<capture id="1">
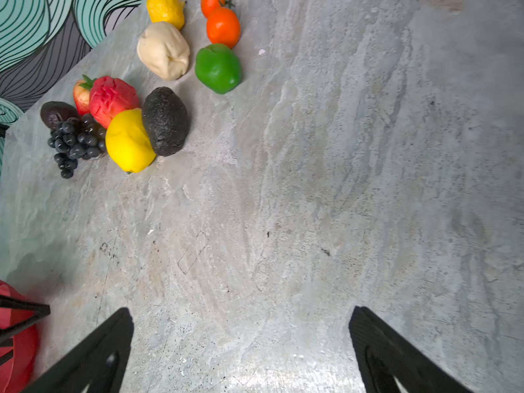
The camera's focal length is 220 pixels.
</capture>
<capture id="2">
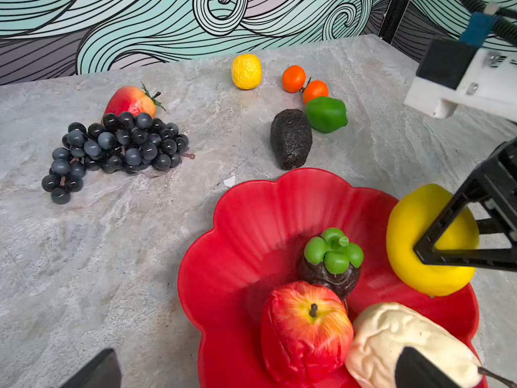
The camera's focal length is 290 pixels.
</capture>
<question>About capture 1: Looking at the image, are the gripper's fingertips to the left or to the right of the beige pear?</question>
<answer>right</answer>
